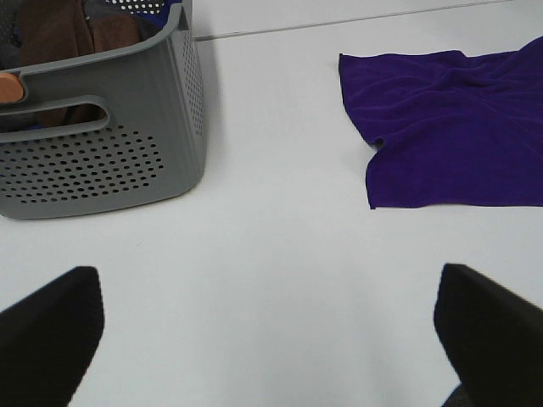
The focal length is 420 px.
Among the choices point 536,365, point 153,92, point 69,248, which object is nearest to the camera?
point 536,365

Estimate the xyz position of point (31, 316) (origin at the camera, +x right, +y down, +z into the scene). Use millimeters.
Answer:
(-49, 27, 88)

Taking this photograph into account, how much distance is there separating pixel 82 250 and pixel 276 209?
0.668ft

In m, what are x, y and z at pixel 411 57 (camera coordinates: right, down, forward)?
(0.198, -0.179, 0.590)

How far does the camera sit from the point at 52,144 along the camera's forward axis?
1.180ft

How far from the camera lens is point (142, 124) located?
365 millimetres

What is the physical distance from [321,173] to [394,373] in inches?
8.76

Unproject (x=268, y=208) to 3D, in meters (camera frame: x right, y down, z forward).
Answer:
(-0.002, 0.025, 0.456)

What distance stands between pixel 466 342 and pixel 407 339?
28.1 centimetres

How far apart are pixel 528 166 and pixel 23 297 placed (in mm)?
548

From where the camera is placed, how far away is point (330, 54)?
636mm

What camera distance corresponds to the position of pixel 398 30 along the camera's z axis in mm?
669

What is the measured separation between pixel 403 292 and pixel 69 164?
329 mm

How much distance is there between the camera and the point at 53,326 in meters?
0.094

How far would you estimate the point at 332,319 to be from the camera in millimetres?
375

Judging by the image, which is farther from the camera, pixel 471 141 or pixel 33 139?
pixel 471 141

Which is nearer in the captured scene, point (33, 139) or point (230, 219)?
point (33, 139)

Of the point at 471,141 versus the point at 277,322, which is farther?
the point at 471,141

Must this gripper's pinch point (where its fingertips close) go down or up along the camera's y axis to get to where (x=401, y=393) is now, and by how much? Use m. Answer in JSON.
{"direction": "down", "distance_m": 0.134}

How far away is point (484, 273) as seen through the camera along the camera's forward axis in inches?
15.96

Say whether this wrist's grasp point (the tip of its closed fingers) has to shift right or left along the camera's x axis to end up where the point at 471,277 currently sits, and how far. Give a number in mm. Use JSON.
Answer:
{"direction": "right", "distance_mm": 51}

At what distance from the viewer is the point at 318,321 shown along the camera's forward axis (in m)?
0.374

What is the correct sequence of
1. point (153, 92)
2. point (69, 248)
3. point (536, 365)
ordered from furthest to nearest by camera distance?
1. point (69, 248)
2. point (153, 92)
3. point (536, 365)

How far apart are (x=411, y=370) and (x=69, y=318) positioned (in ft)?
1.046

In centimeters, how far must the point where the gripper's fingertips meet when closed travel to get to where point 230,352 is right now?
26.6

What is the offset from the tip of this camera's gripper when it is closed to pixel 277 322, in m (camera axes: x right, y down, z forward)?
(0.007, 0.091, 0.254)

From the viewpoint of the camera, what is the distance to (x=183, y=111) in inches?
15.08
